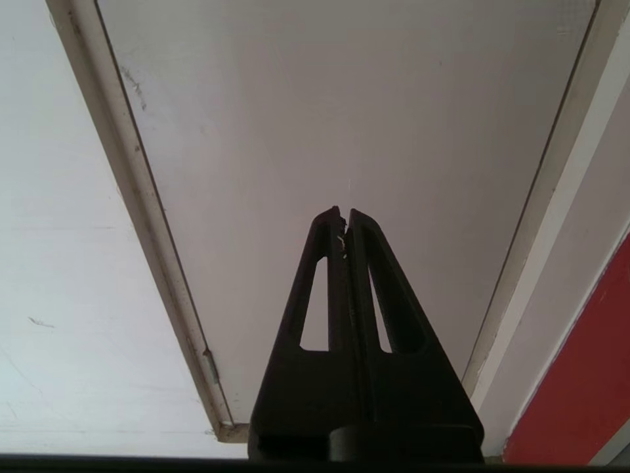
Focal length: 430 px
Prompt: how far is point (x=18, y=389) from point (x=339, y=168) in real life
Tell me briefly.
Response: Best guess: 81.7 centimetres.

Prompt: Say the depth of point (x=18, y=389). Tell me briefly.
Response: About 84.8 centimetres.

Prompt: Hey, which is nearer the camera, point (x=553, y=266) or point (x=461, y=58)? Tell me briefly.
Response: Point (x=461, y=58), it seems.

Prompt: What's the straight distance from point (x=238, y=186) over to point (x=461, y=58)? Tell me briefly.
Response: They're about 30.4 centimetres apart.

Prompt: Compute the depth of point (x=238, y=186) in camera coordinates. Tell me briefly.
Response: Around 55.9 centimetres.

Prompt: does point (x=125, y=393) sit closer to the lens than point (x=339, y=168) does
Response: Nope

Prompt: In this picture, how far from the camera is point (x=478, y=245)? Tell me briefly.
Response: Estimated at 63.0 centimetres.

